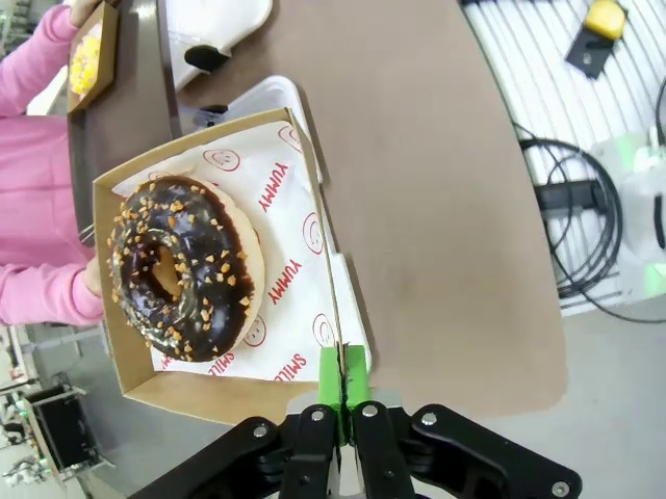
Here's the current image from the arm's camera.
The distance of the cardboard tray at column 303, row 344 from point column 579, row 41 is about 22.9 inches.
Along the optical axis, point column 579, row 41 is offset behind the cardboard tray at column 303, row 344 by 8.5 inches.
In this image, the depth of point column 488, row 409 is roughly 17.3 inches.
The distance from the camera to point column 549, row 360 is 15.5 inches.
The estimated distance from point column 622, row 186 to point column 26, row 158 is 42.0 inches.
